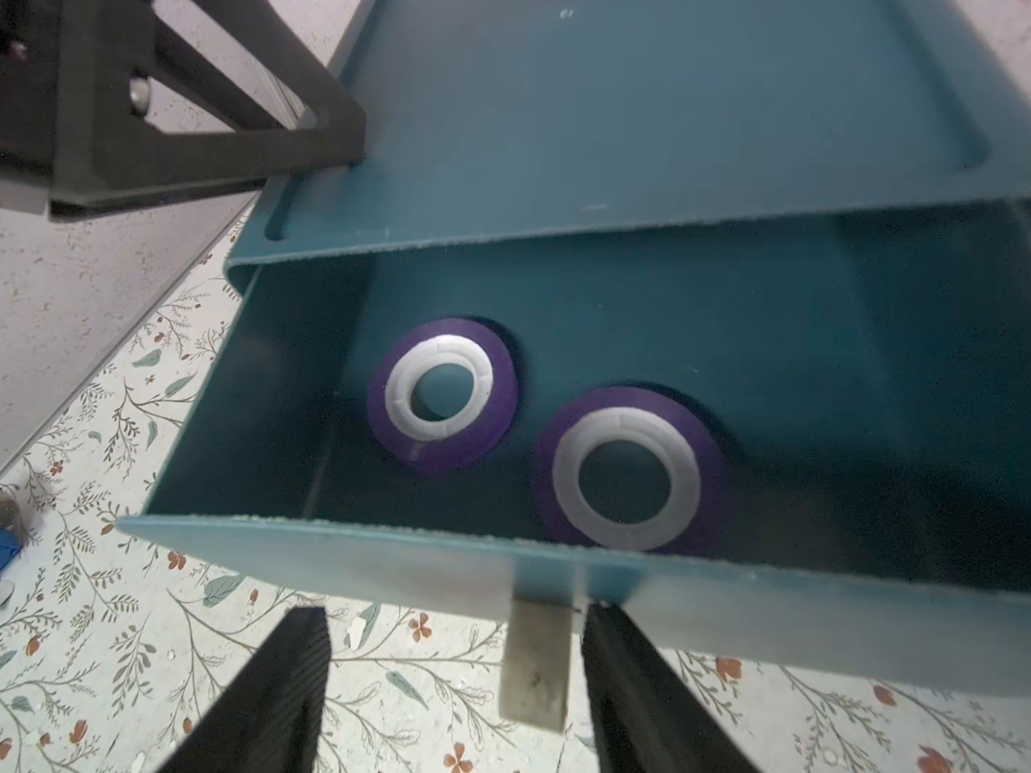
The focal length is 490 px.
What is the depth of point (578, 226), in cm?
11.8
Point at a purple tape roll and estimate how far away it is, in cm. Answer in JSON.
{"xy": [438, 445], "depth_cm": 15.1}
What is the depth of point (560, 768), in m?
0.239
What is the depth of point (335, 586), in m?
0.138
